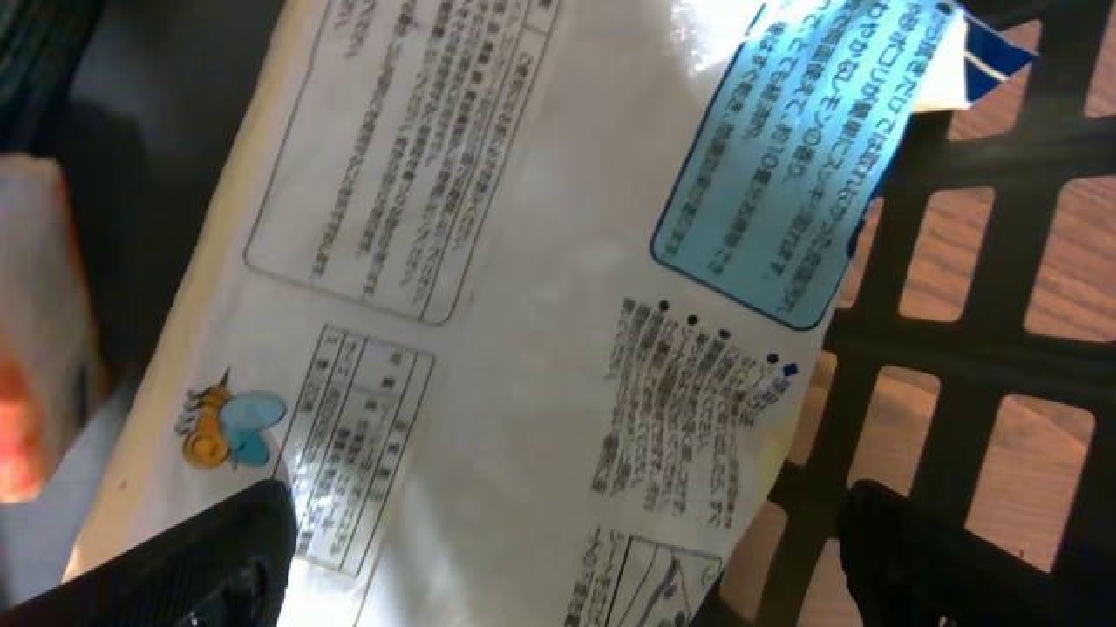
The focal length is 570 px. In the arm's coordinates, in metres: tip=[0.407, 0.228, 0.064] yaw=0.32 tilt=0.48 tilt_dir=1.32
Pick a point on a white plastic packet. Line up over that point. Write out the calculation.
White plastic packet: pixel (490, 342)
Going straight down, the gripper lands at: (530, 477)
Offset right in the picture ≈ -0.008 m
Offset up in the picture ≈ 0.027 m
Picture right, in the arm's axes = (cos(yaw), sin(yaw)) = (cos(0.32), sin(0.32)) = (0.949, 0.315)
Picture up, in the arm's axes = (-sin(yaw), cos(yaw)) = (-0.315, 0.949)
Move = offset right × picture right + offset up × picture up = -0.008 × (0.949, 0.315) + 0.027 × (-0.315, 0.949) = (-0.016, 0.023) m
New position = tip + move = (0.407, 0.228) + (-0.016, 0.023) = (0.391, 0.251) m
Distance to move = √((-0.016)² + 0.023²) = 0.028 m
Lined up to begin with (within 0.02 m)? 0.028 ≥ 0.02, so no
